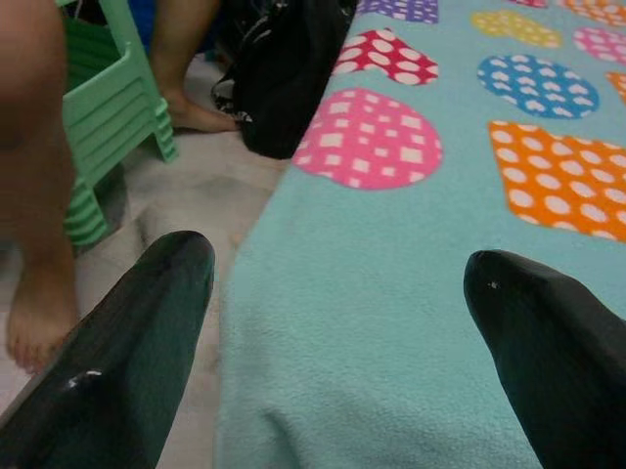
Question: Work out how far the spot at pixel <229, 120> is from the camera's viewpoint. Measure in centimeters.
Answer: 100.6cm, roughly.

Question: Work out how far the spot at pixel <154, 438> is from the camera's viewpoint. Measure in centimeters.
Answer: 6.8cm, roughly.

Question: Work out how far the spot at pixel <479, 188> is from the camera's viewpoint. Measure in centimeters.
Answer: 30.6cm, roughly.

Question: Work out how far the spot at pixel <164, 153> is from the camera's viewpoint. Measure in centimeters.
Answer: 88.1cm, roughly.

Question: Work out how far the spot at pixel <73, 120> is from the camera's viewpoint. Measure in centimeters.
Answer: 62.3cm, roughly.

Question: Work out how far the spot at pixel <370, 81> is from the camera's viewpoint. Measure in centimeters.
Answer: 39.8cm, roughly.

